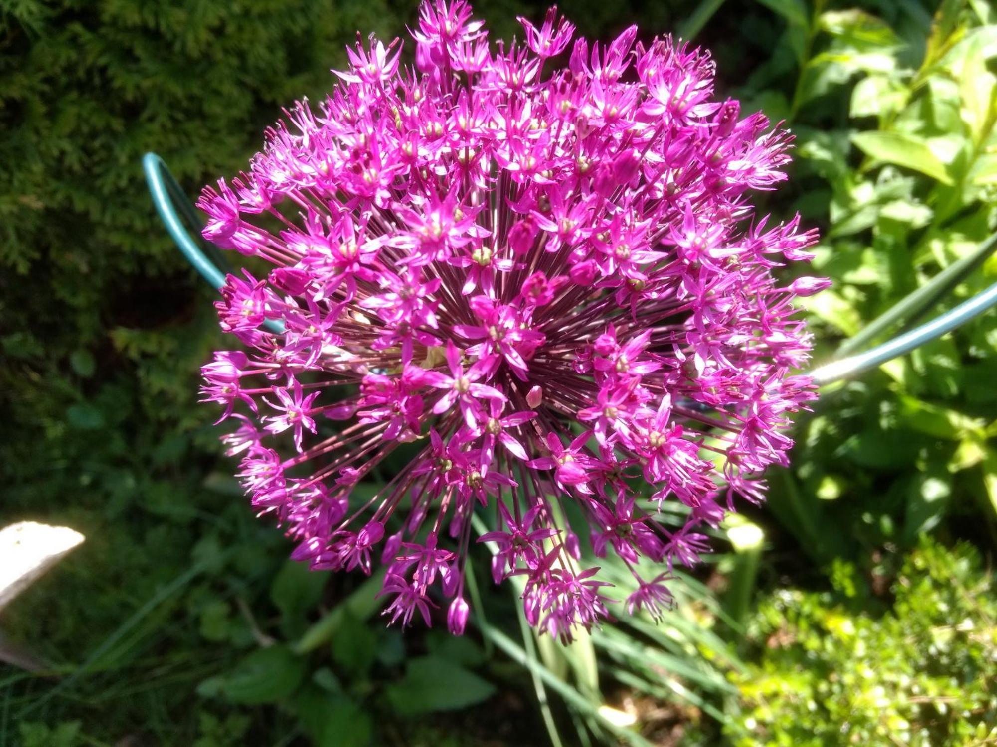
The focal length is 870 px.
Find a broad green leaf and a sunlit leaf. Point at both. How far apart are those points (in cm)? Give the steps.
Broad green leaf: pixel (436, 687), depth ≈ 43.4 cm
Sunlit leaf: pixel (901, 152), depth ≈ 38.0 cm
Offset across the image ≈ 32.7 cm
Depth offset = 43.4 - 38.0 = 5.4 cm
Straight-line distance = √(offset across the image² + depth offset²) = √(32.7² + 5.4²) = 33.1 cm
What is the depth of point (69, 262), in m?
0.423
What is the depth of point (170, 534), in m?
0.475
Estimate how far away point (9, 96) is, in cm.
37.3
